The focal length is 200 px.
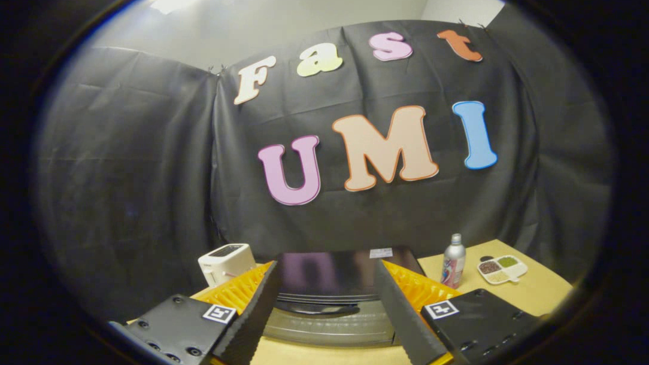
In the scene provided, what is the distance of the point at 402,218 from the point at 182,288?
1045mm

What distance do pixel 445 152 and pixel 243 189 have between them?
2.906 feet

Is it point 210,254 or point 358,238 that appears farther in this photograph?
point 358,238

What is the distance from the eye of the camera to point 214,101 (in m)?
0.976

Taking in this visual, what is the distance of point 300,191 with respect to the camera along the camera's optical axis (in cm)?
79.5

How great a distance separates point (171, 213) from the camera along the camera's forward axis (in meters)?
0.678

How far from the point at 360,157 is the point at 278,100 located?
51.7 centimetres

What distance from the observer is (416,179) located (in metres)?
0.663

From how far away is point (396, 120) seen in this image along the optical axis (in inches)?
26.84

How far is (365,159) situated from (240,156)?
23.17 inches

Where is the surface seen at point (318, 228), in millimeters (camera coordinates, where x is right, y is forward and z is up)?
(-26, 775, -215)

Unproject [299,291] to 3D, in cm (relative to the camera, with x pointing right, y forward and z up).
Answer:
(-4.3, 27.4, -20.6)

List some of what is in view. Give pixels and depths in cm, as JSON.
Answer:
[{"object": "dark handle", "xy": [316, 309], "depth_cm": 21.7}, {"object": "silver bottle", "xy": [454, 260], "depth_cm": 38.0}]

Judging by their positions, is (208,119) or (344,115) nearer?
(344,115)

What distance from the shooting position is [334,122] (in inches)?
29.63

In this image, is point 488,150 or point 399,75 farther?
point 399,75

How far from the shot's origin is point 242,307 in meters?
0.073

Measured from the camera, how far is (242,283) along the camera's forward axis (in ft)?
0.326
